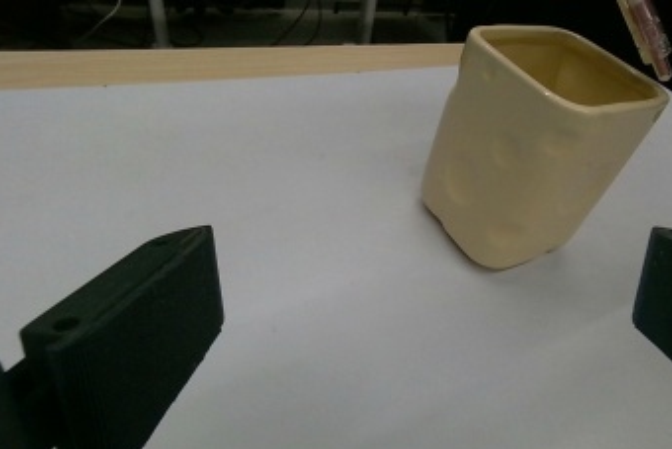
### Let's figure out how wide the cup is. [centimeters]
Around 10.0 centimetres, I'd say.

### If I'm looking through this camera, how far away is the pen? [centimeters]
Its depth is about 17.5 centimetres.

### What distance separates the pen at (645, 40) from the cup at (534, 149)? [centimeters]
~6.0 centimetres

